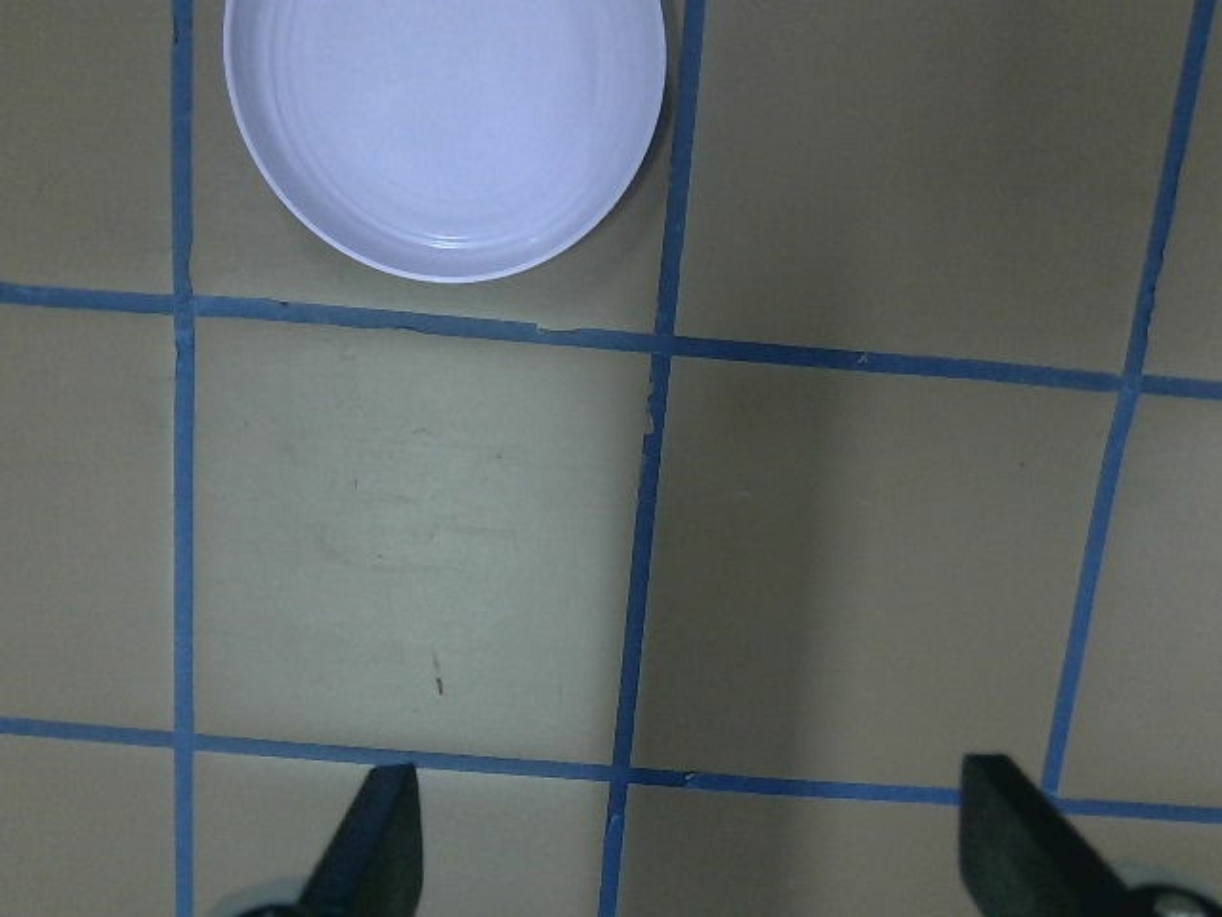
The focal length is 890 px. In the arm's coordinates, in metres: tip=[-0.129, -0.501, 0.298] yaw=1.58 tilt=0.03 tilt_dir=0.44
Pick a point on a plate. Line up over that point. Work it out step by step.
Plate: pixel (451, 142)
Where the gripper would land: (636, 488)
Gap right in the picture ~ -0.087 m
Gap up in the picture ~ 0.174 m
Picture right, in the arm's axes = (cos(yaw), sin(yaw)) = (cos(1.58), sin(1.58)) = (-0.009, 1.000)
Picture up, in the arm's axes = (-sin(yaw), cos(yaw)) = (-1.000, -0.009)
Move = gap right * picture right + gap up * picture up = -0.087 * (-0.009, 1.000) + 0.174 * (-1.000, -0.009) = (-0.173, -0.089) m
New position = tip + move = (-0.129, -0.501) + (-0.173, -0.089) = (-0.302, -0.590) m
Distance to move = sqrt((-0.173)**2 + (-0.089)**2) = 0.195 m
Lined up already (within 0.02 m)? 0.195 >= 0.02, so no
